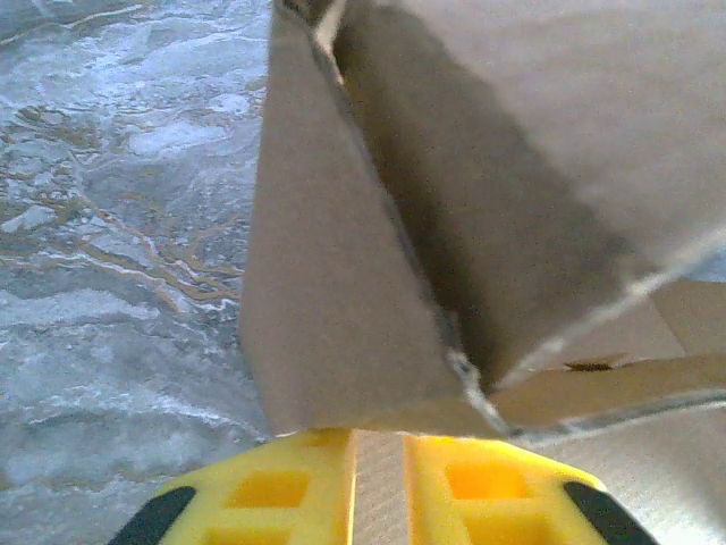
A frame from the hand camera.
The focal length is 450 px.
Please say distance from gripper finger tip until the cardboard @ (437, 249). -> ~0.055 meters
